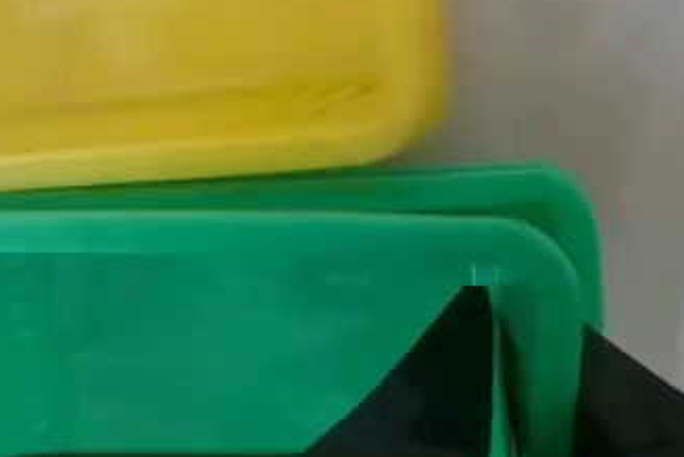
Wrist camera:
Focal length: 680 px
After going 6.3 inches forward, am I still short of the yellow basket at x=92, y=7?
no

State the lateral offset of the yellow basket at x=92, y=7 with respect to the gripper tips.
left by 0.091 metres

